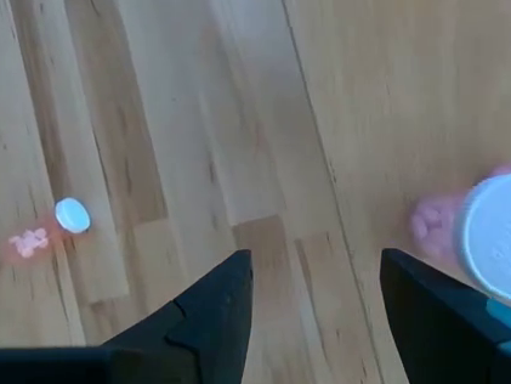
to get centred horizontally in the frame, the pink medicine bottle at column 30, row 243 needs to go right.
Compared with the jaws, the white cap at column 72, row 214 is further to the left in the image.
